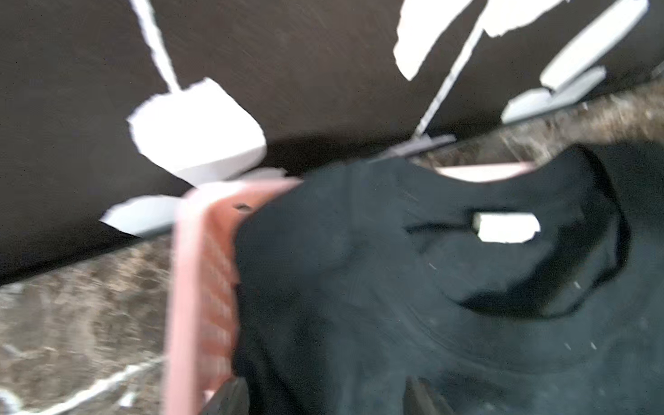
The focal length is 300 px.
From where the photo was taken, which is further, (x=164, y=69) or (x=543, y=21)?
(x=543, y=21)

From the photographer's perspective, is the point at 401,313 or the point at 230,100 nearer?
the point at 401,313

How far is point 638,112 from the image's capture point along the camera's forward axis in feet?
1.23

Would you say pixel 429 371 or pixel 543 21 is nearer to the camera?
pixel 429 371

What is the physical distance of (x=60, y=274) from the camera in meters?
0.21

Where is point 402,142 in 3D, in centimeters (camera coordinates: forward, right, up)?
(29.3, 6.6, 5.7)

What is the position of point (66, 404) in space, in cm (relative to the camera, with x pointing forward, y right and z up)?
(17.8, -16.3, -11.4)

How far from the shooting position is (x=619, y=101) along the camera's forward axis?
1.242 feet

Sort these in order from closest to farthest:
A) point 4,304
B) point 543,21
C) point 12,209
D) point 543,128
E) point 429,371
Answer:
1. point 429,371
2. point 12,209
3. point 4,304
4. point 543,21
5. point 543,128

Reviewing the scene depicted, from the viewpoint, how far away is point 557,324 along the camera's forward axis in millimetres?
147

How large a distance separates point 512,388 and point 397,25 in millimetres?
191

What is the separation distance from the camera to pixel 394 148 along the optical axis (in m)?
0.30

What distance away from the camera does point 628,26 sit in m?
0.30

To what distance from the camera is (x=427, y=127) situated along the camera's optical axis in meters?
0.29

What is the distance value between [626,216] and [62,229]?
13.54 inches

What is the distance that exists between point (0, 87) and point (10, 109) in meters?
0.01

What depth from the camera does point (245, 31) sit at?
5.93 inches

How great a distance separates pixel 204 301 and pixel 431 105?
0.23m

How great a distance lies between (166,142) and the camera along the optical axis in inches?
7.22

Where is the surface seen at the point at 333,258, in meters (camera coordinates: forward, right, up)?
(0.144, 0.000, -0.023)

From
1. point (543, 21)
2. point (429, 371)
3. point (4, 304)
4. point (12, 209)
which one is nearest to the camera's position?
point (429, 371)

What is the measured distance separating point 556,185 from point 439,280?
0.09 meters

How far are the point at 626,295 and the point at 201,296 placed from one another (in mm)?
212
